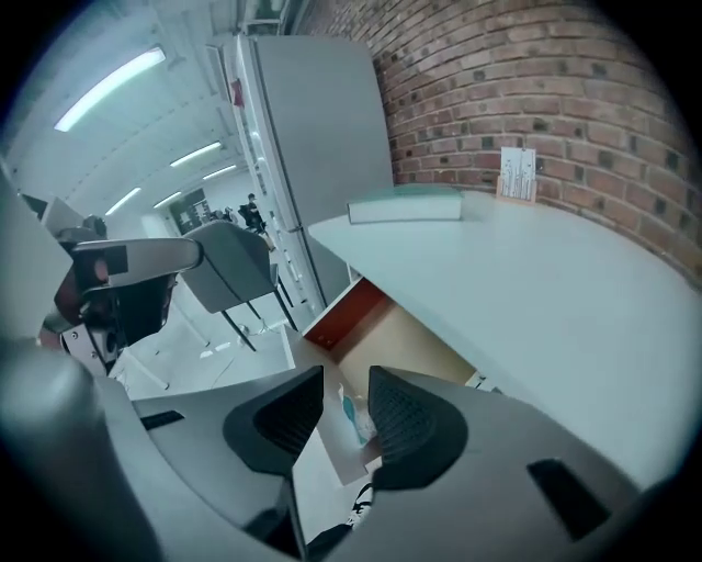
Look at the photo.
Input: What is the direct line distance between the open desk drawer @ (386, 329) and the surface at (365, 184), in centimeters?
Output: 60.9
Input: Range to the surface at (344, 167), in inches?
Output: 22.9
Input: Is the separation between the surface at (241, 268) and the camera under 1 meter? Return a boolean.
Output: true
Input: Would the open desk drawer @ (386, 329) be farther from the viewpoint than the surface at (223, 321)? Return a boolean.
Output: false
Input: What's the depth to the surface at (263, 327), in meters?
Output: 1.184
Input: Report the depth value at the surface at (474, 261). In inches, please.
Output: 4.9
